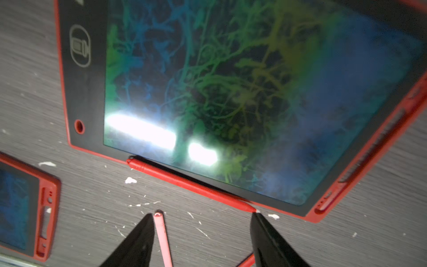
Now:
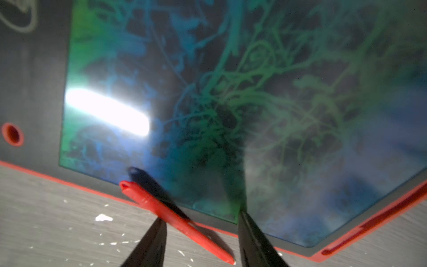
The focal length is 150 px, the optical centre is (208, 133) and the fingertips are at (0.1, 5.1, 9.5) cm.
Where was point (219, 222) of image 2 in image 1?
[214, 182]
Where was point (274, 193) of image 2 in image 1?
[250, 152]
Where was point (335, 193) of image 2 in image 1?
[301, 147]
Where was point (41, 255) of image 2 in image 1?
[90, 217]
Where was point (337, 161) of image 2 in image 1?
[291, 118]
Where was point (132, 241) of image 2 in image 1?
[152, 203]
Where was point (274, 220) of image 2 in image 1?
[258, 178]
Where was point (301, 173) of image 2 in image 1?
[265, 132]
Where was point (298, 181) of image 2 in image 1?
[265, 139]
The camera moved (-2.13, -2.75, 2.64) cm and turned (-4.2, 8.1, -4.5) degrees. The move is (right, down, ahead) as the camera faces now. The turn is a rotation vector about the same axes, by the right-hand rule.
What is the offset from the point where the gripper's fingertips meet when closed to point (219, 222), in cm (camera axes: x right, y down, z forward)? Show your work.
Same point in image 1: (214, 182)
Lens distortion: small
With the camera's turn undone = (214, 182) rotated by (4.2, -8.1, 4.5) degrees = (189, 170)
Shift in y = 170 - 222 = -52 px
Pixels from centre = 170 - 133 = 37 px
Depth = (focal length * move down - pixels from centre * move ahead) / shift = (150 * (-2.75) - 37 * 2.64) / (-52) = (-412.5 - 97.68) / (-52) = -510.18 / (-52) = 9.8 cm
Right of the camera: about 0.7 cm
Down from the camera: about 5.4 cm
Offset = (right, down, depth) - fingertips = (0.7, 5.4, 9.8) - (0.1, 5.1, 9.5) = (0.6, 0.3, 0.3) cm
Would closing now pinch that exact spot? yes
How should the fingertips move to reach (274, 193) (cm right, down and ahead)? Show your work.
Same point in image 1: (250, 152)
Lens distortion: small
With the camera's turn undone = (250, 152) rotated by (4.2, -8.1, 4.5) degrees = (227, 143)
Shift in y = 143 - 193 = -50 px
Pixels from centre = 143 - 133 = 10 px
Depth = (focal length * move down - pixels from centre * move ahead) / shift = (150 * (-2.75) - 10 * 2.64) / (-50) = (-412.5 - 26.4) / (-50) = -438.9 / (-50) = 8.8 cm
Right of the camera: about 3.9 cm
Down from the camera: about 3.3 cm
Offset = (right, down, depth) - fingertips = (3.9, 3.3, 8.8) - (0.1, 5.1, 9.5) = (3.8, -1.8, -0.7) cm
Would closing now pinch that exact spot? no
